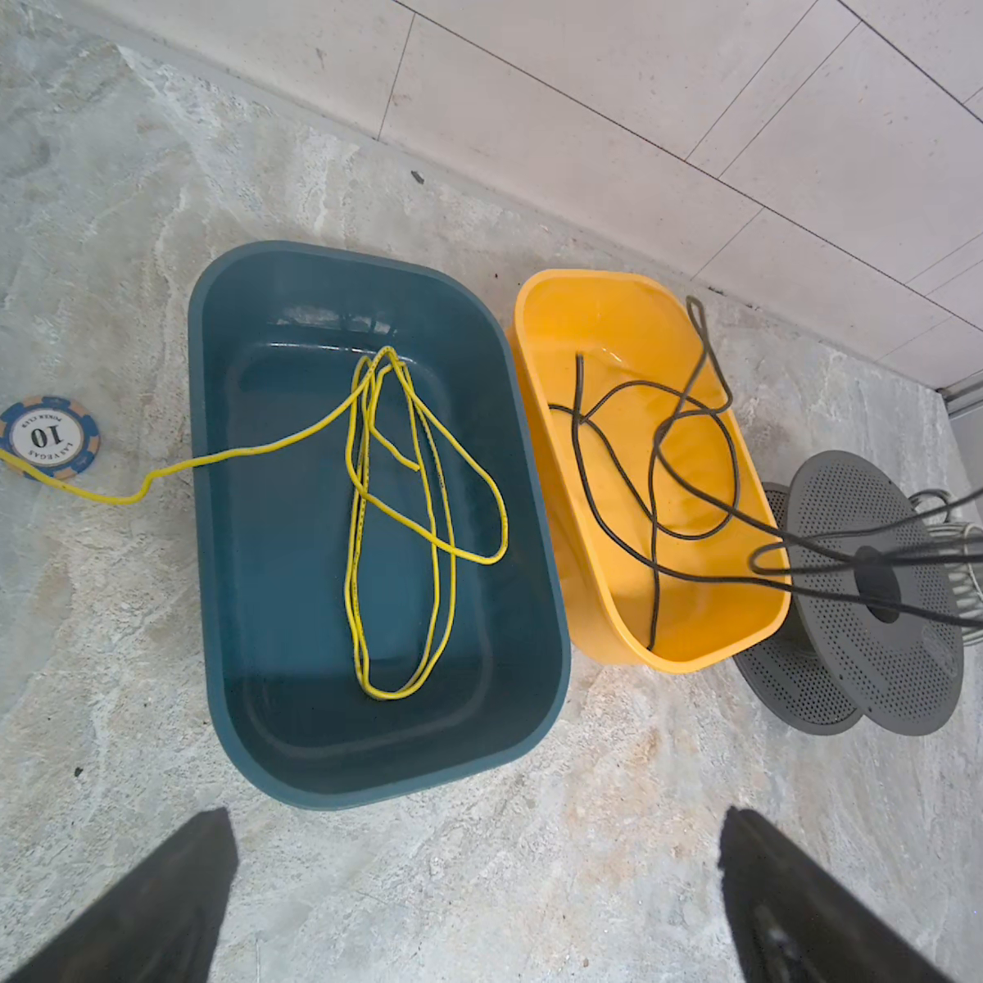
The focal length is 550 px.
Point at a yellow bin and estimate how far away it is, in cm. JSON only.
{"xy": [614, 319], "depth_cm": 42.0}
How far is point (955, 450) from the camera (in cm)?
68.1
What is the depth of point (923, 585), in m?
0.436
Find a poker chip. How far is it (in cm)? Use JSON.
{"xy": [47, 428], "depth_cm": 25.7}
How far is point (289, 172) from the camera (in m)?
0.364
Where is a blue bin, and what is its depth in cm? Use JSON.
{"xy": [298, 309], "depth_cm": 30.2}
